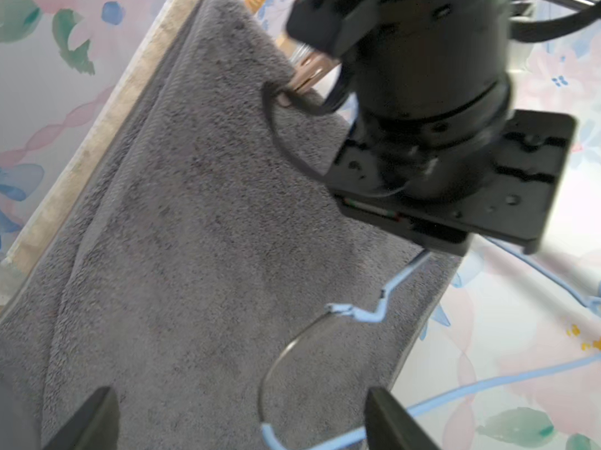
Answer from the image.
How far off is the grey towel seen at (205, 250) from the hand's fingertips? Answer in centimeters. 21.0
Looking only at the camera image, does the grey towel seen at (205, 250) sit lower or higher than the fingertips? higher
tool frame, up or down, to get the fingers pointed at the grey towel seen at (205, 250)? down
